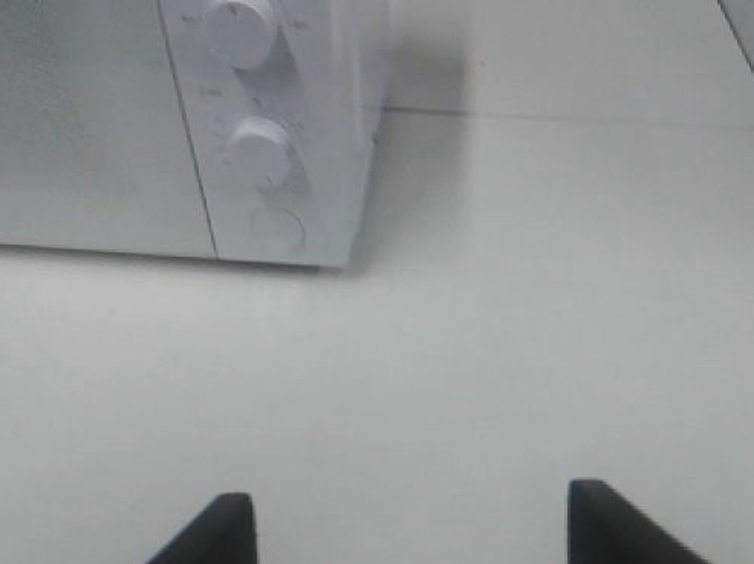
Ignoring the half of the frame that the part of the microwave near (176, 129) is in, which half remains to look at, left or right? -> right
If only the left half of the picture were blacked out, would the round button near (240, 26) be mostly blacked out too? -> yes
